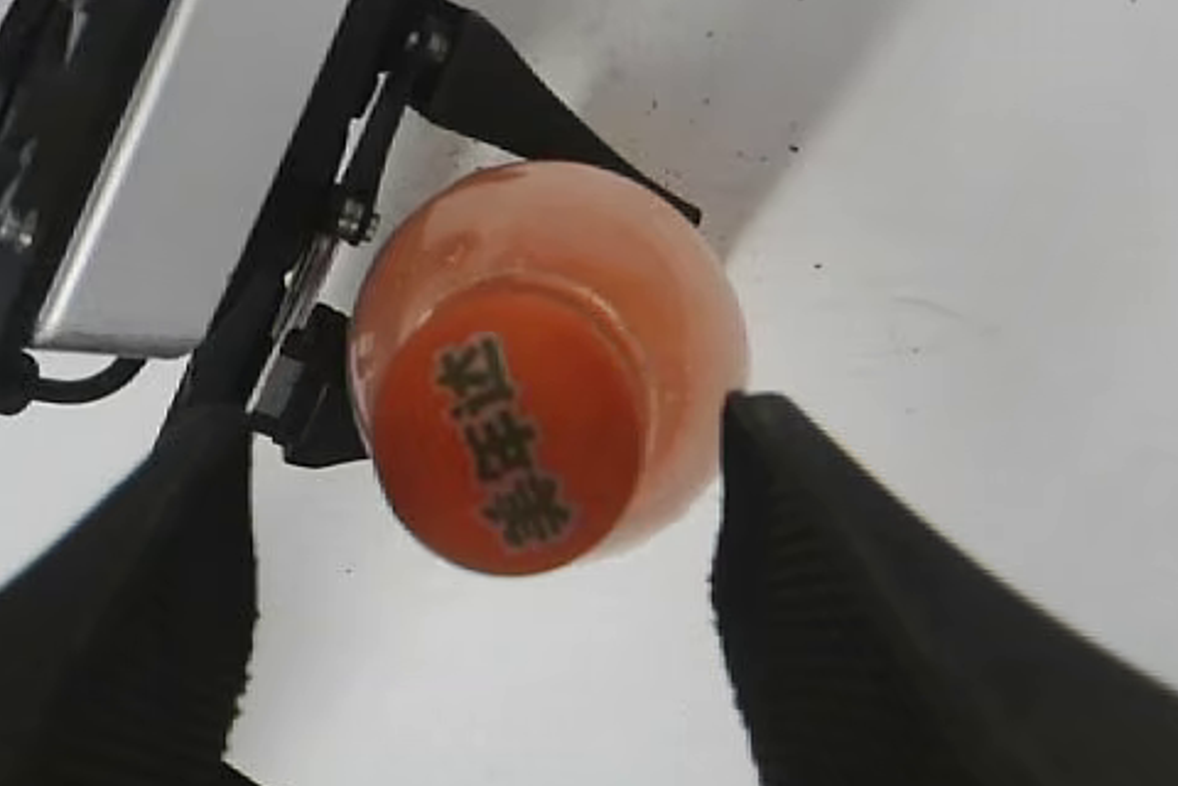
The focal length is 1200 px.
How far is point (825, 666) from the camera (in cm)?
8.9
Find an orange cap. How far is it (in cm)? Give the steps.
Position in the image: (511, 399)
Edge pixels: (509, 283), (509, 573)
Size in pixels = 573 − 283 = 290 px
Actual size ≈ 3.0 cm
Depth = focal length × actual size ÷ size in pixels = 1200 × 3.0 ÷ 290 = 12.4 cm
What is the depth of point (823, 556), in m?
0.089
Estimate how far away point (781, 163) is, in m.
0.354
